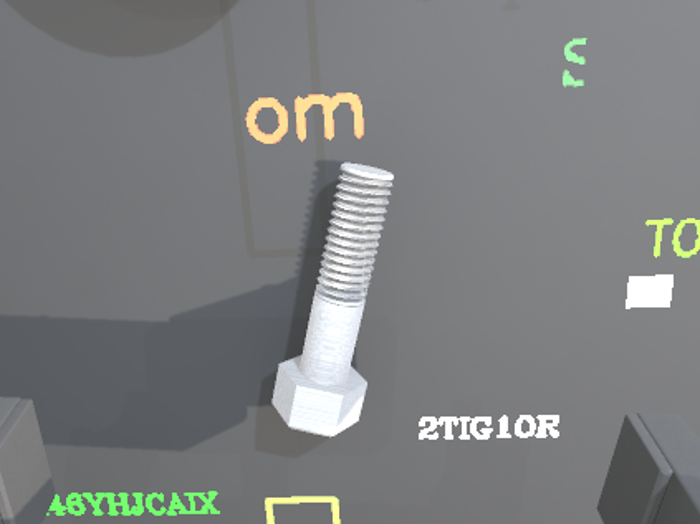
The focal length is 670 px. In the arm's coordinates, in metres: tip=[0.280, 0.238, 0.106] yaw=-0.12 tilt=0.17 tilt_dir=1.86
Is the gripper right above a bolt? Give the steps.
Bolt: pixel (336, 311)
Spot straight below the gripper: (352, 288)
Error right in the image ≈ -0.004 m
Error up in the image ≈ -0.007 m
Image right, in the arm's axes = (cos(yaw), sin(yaw)) = (cos(-0.12), sin(-0.12)) = (0.993, -0.120)
Image up, in the arm's axes = (-sin(yaw), cos(yaw)) = (0.120, 0.993)
Move = error right × image right + error up × image up = -0.004 × (0.993, -0.120) + (-0.007) × (0.120, 0.993) = (-0.005, -0.006) m
New position = tip + move = (0.280, 0.238) + (-0.005, -0.006) = (0.275, 0.232) m
Length of the move = √((-0.005)² + (-0.006)²) = 0.008 m
Lined up (within 0.02 m)? 0.008 < 0.02, so yes
